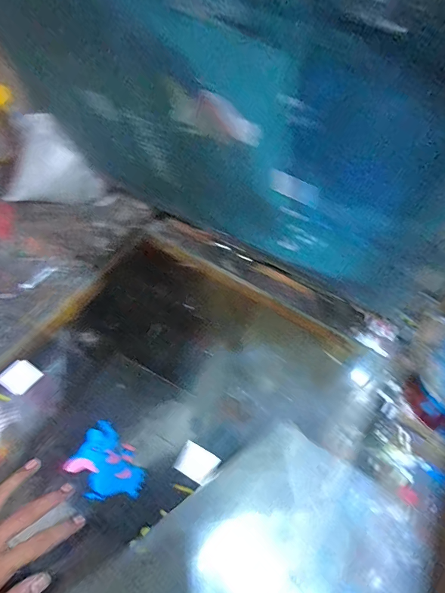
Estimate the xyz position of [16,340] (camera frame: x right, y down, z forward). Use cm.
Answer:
(-30.2, 6.4, 53.2)

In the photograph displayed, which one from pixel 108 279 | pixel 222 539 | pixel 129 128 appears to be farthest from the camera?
pixel 108 279

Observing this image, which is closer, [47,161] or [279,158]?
[279,158]

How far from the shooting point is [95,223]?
0.68 meters

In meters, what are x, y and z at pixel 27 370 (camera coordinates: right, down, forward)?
(-0.267, 0.101, 0.495)

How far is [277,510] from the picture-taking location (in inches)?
16.15

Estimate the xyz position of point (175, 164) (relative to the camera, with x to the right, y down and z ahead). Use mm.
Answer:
(-62, -170, 493)

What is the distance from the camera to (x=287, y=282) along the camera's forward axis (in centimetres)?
65.7

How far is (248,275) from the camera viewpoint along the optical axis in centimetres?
68.0

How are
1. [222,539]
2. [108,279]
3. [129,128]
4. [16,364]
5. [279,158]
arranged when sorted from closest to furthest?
[279,158] → [222,539] → [129,128] → [16,364] → [108,279]

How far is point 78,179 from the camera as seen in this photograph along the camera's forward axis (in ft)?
2.22

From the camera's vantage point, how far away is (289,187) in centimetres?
39.0

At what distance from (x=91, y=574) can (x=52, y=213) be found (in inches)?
22.45

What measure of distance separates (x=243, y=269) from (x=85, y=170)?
0.33 m

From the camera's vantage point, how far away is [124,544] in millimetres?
389

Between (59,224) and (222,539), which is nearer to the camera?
(222,539)

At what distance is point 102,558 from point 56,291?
37.9 cm

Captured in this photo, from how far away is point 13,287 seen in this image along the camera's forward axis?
0.58 meters

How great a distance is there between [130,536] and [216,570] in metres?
0.10

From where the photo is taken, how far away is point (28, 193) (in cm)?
68.7

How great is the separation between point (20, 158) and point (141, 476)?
58.1 cm

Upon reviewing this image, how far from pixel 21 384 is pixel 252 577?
363 millimetres

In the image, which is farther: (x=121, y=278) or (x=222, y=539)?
(x=121, y=278)
